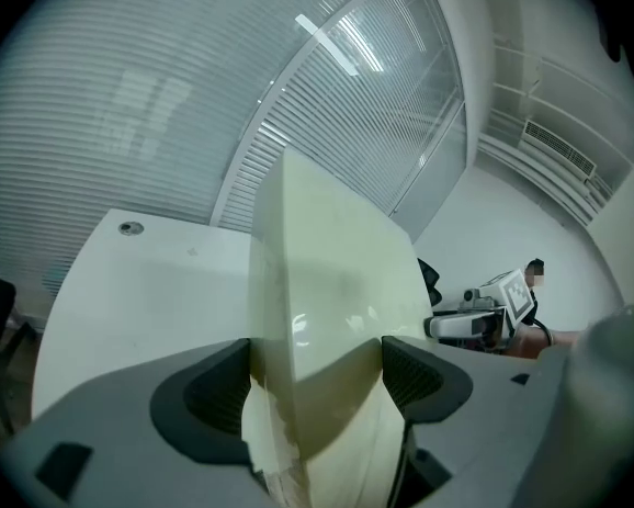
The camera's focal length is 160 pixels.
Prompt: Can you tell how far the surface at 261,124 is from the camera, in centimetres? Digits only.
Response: 41.9

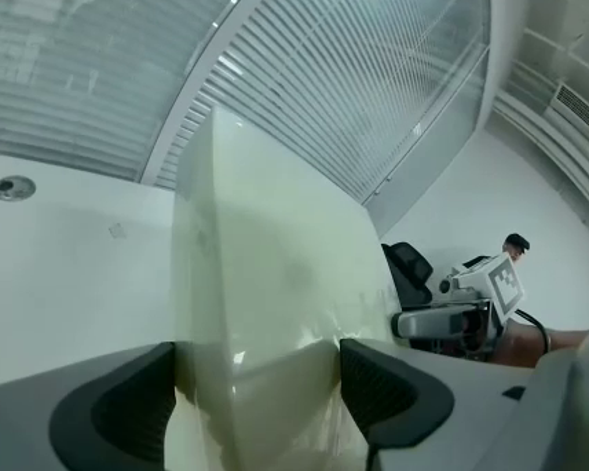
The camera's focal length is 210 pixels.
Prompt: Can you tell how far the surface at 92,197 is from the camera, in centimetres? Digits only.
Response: 23.7

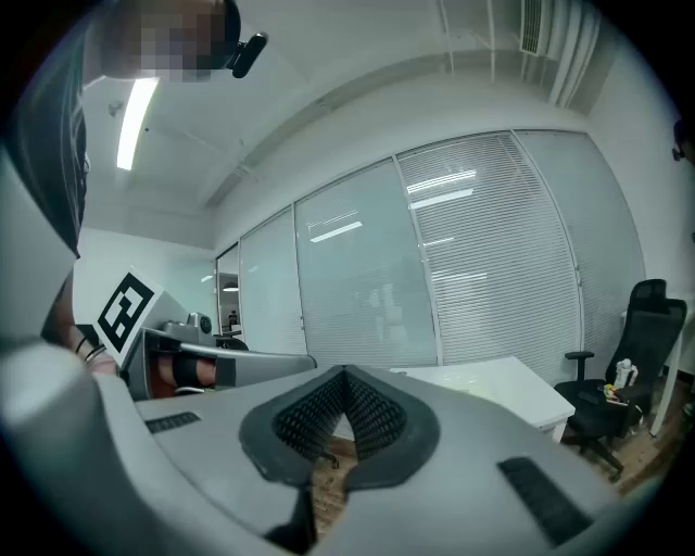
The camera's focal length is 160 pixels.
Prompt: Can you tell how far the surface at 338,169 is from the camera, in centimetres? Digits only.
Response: 131.3

